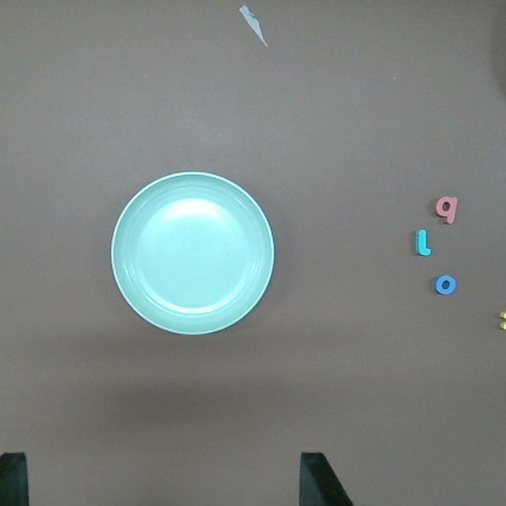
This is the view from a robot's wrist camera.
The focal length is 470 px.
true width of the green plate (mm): 196
